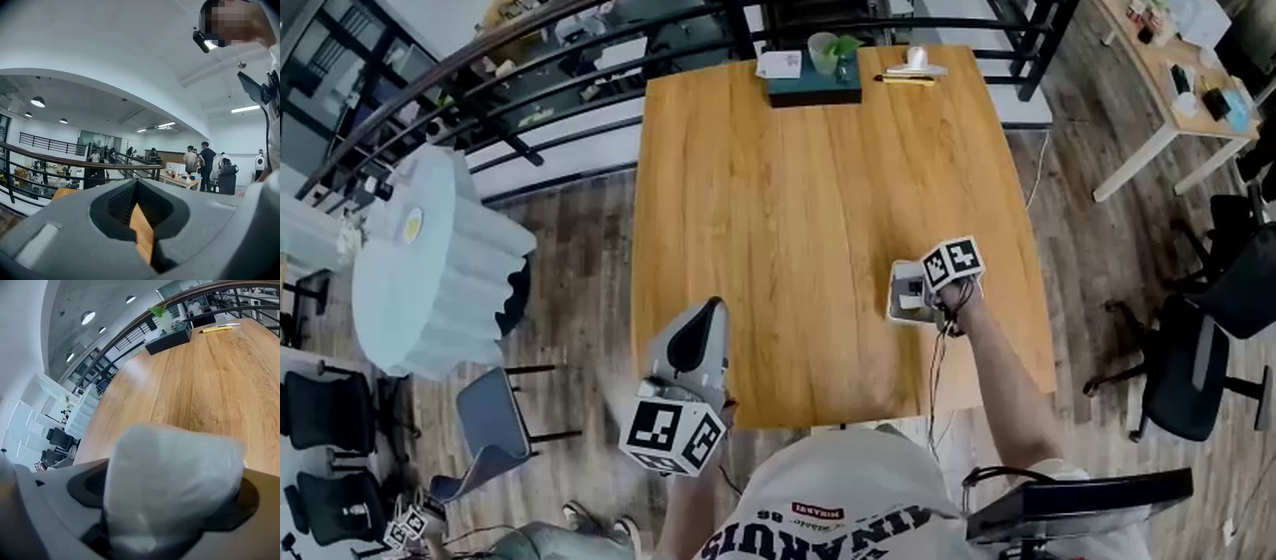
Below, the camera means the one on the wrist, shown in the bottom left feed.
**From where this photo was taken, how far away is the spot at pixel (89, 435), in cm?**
Close to 53.1cm.

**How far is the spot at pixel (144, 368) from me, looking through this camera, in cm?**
I'd estimate 46.6cm.

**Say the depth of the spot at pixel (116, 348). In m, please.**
Its depth is about 5.613m.

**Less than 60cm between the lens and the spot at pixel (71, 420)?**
No.

